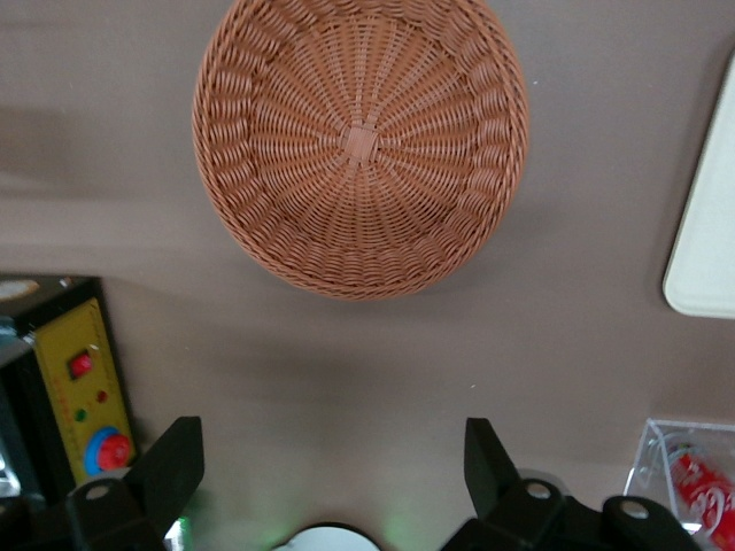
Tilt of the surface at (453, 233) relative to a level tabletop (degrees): 55°
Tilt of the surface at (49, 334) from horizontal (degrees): 86°
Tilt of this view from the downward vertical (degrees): 21°
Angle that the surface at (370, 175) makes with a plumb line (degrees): 88°
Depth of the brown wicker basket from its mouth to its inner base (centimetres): 5.0 centimeters
